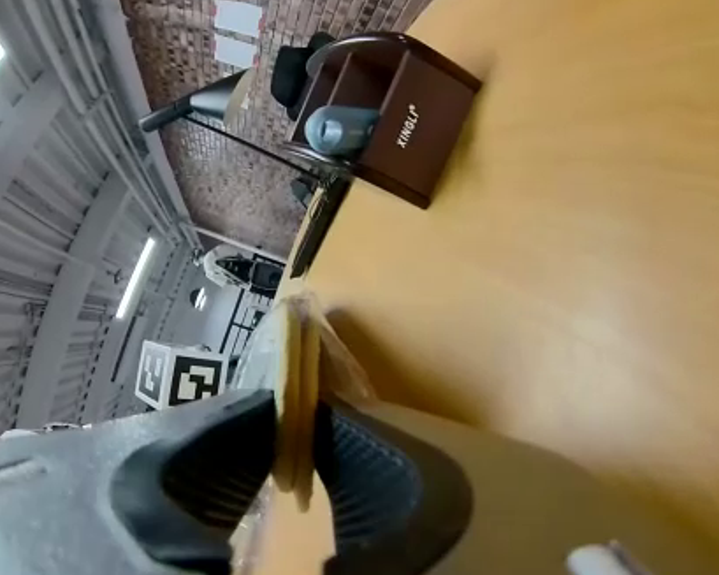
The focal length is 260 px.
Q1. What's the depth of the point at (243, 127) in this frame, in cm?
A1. Roughly 190.8 cm from the viewpoint.

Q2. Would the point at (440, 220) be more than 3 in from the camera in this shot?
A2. Yep.

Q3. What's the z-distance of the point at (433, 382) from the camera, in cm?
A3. Roughly 13.0 cm from the viewpoint.

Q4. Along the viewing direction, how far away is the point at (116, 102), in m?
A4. Somewhere near 1.433 m.

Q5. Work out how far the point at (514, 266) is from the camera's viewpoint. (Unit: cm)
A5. The camera is 10.9 cm from the point at (514, 266).

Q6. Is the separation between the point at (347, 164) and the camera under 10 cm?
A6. Nope.

